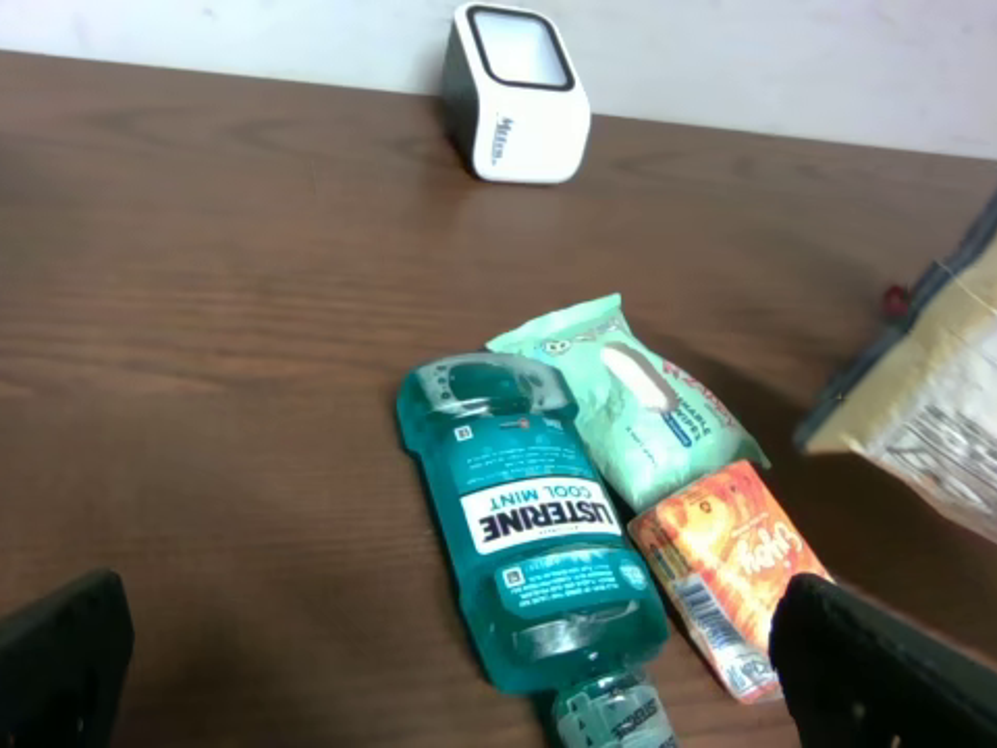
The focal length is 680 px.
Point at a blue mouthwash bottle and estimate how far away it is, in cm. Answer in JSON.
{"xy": [559, 599], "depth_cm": 21.2}
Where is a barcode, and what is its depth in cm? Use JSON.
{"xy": [703, 611], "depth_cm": 23.9}
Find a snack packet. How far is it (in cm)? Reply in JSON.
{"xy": [725, 551], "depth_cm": 23.8}
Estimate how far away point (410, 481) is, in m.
0.282
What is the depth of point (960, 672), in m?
0.066
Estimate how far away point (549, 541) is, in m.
0.227
